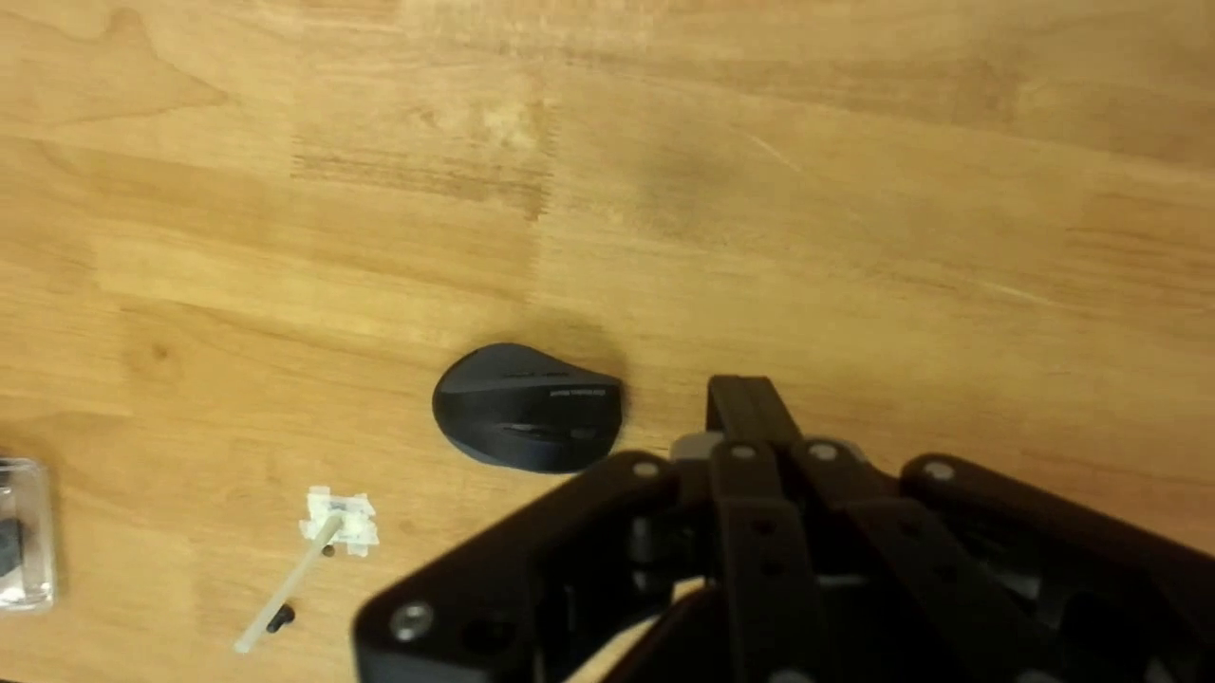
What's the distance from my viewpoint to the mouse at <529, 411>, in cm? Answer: about 35.9 cm
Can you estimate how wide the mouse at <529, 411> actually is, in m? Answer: about 0.063 m
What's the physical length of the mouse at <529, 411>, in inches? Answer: about 4.0 in
